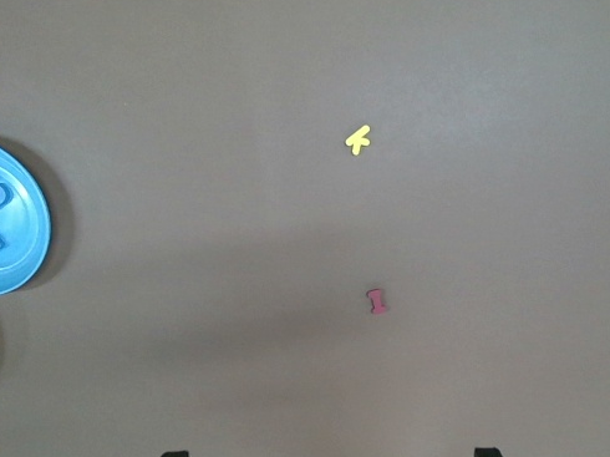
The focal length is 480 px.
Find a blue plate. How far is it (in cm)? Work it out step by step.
Location: (5, 211)
Opposite edges: (6, 152), (6, 292)
Apparent span = 292 - 152 = 140 px
Real span: about 17.3 cm
Distance = focal length * real span / apparent span = 480 * 17.3 / 140 = 59.3 cm
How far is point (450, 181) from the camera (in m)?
0.595
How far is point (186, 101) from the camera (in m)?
0.574
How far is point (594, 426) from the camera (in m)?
0.675
